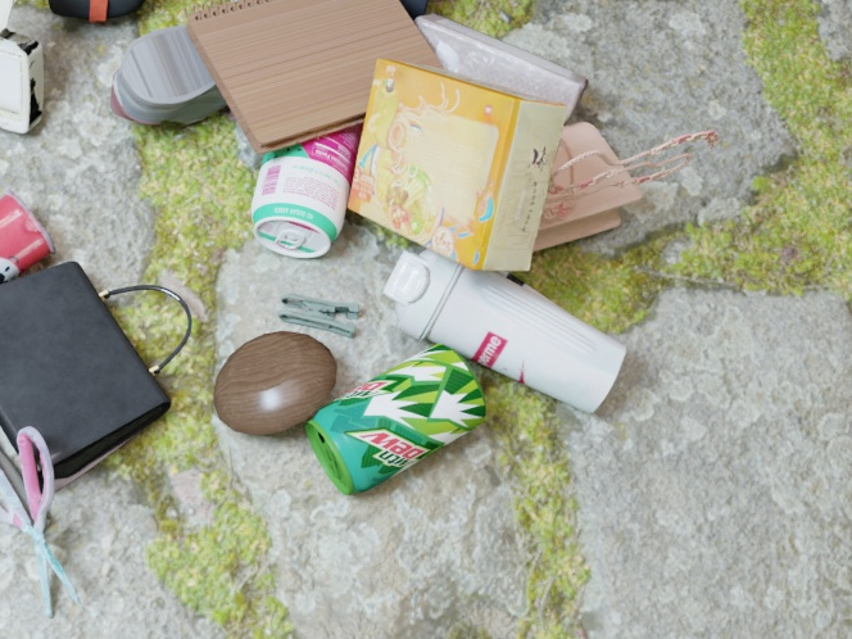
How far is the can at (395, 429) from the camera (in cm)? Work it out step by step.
Opposite edges: (318, 462), (475, 374)
Actual size across the view ≈ 15.9 cm
Apparent size = √((475 - 318)² + (462 - 374)²) = 180 px
Focal length ≈ 1180 px
Distance from the camera = focal length × actual size / apparent size = 1180 × 15.9 / 180 = 104.2 cm
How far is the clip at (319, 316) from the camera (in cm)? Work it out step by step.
Opposite edges: (281, 298), (360, 316)
Actual size across the view ≈ 7.6 cm
Apparent size = √((360 - 281)² + (316 - 298)²) = 81 px
Distance from the camera = focal length × actual size / apparent size = 1180 × 7.6 / 81 = 110.7 cm
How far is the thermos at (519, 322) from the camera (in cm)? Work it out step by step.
Opposite edges: (389, 275), (618, 376)
Actual size across the view ≈ 22.8 cm
Apparent size = √((618 - 389)² + (376 - 275)²) = 250 px
Distance from the camera = focal length × actual size / apparent size = 1180 × 22.8 / 250 = 107.6 cm
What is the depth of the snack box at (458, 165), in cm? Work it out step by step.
Opposite edges: (360, 142), (548, 189)
Actual size across the view ≈ 17.1 cm
Apparent size = √((548 - 360)² + (189 - 142)²) = 194 px
Distance from the camera = focal length × actual size / apparent size = 1180 × 17.1 / 194 = 104.0 cm
